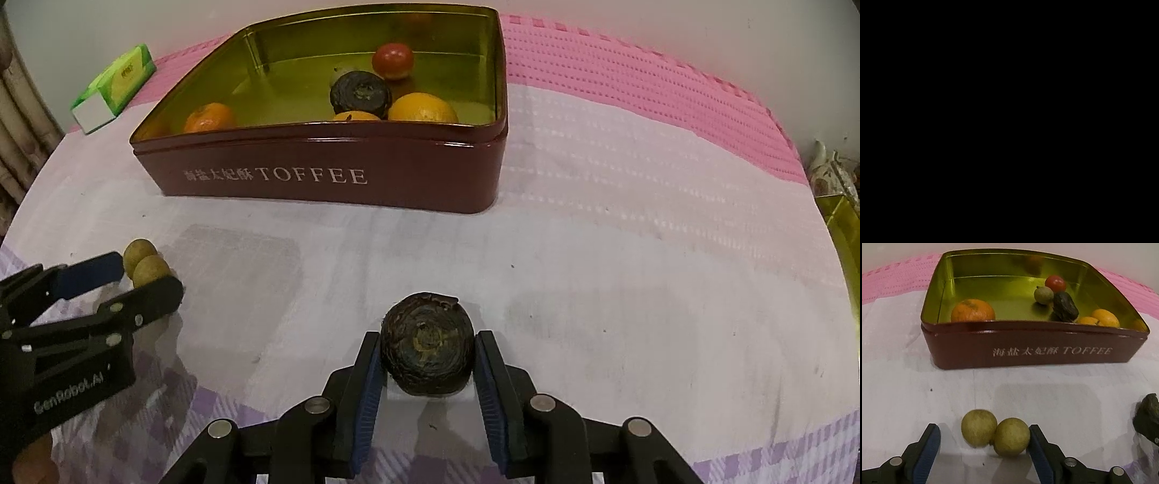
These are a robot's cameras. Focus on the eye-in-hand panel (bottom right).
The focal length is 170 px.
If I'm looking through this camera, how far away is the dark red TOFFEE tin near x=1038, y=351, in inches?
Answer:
Around 5.7 inches
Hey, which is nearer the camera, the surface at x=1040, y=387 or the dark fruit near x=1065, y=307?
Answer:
The surface at x=1040, y=387
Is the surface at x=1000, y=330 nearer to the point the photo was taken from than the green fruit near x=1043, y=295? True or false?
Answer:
True
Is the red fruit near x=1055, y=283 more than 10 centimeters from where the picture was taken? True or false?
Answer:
True
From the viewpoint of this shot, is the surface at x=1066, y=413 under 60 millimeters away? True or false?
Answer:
False
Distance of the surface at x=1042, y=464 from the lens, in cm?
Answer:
Around 8.1 centimeters
